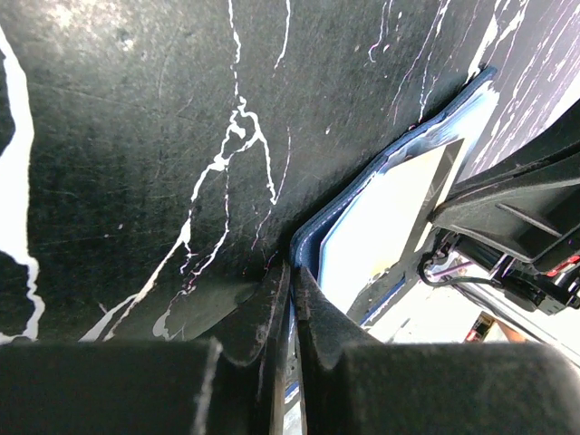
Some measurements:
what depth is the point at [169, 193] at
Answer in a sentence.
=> Along the camera's viewing axis, the point at [169, 193] is 8.3 centimetres out.
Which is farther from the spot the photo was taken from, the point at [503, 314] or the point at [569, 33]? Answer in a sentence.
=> Depth comparison of the point at [503, 314] and the point at [569, 33]: the farther is the point at [503, 314].
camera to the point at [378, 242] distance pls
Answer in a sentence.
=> The estimated depth of the point at [378, 242] from the camera is 18.9 centimetres.
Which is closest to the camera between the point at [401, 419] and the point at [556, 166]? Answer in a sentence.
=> In this photo, of the point at [401, 419] and the point at [556, 166], the one closer to the camera is the point at [401, 419].
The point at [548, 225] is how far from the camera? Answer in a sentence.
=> The distance between the lens and the point at [548, 225] is 22.1 centimetres.
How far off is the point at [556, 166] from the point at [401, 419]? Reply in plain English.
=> Straight-line distance, the point at [401, 419] to the point at [556, 166]: 22.0 centimetres.
